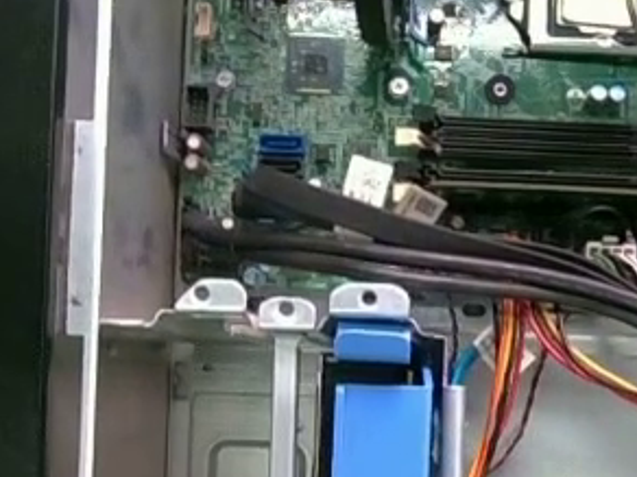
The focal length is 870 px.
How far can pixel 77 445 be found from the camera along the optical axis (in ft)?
0.60

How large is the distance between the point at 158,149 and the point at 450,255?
11.7 cm

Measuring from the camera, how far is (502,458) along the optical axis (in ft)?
1.06

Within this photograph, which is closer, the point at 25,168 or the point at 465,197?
the point at 25,168

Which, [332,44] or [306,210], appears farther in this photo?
[332,44]

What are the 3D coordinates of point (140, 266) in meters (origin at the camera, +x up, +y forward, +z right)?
(-0.010, 0.293, -0.057)

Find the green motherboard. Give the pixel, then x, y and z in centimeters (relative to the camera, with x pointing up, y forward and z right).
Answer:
[609,57], at (7.1, 33.4, 11.3)

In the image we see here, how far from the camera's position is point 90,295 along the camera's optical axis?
18.5cm

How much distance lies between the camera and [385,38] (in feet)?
1.02

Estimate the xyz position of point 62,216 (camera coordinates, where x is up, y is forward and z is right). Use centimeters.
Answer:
(0.4, 18.5, -5.1)

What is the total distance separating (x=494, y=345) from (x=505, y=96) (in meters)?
0.11

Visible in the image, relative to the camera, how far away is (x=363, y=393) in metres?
0.19

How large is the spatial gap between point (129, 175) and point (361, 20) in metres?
0.09

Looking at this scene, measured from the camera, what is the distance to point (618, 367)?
13.13 inches

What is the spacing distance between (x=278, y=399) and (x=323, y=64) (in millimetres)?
185

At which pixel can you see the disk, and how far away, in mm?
[385, 436], 184 mm

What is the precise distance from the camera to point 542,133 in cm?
32.7

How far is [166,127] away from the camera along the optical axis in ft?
1.07

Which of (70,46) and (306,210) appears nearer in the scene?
(70,46)
